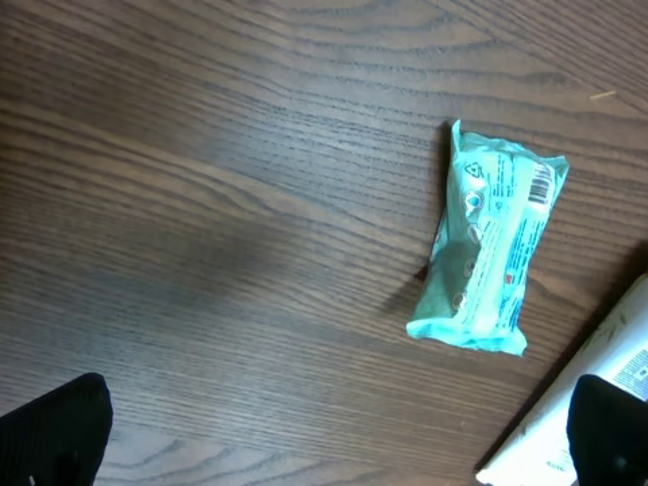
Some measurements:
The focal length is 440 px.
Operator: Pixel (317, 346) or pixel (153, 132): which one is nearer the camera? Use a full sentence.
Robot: Between pixel (153, 132) and pixel (317, 346), the nearer to the camera turns out to be pixel (153, 132).
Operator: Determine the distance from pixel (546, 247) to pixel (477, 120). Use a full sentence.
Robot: The vector from pixel (546, 247) to pixel (477, 120) has a length of 9.9 centimetres.
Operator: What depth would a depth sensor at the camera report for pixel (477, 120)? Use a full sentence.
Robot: The z-distance from the camera to pixel (477, 120) is 25.8 centimetres.
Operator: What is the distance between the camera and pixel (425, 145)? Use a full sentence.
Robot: Pixel (425, 145) has a depth from the camera of 25.4 centimetres.
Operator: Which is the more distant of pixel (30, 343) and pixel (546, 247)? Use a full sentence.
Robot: Between pixel (30, 343) and pixel (546, 247), the more distant from the lens is pixel (546, 247).
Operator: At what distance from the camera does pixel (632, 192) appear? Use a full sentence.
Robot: From the lens, pixel (632, 192) is about 29.3 centimetres away.
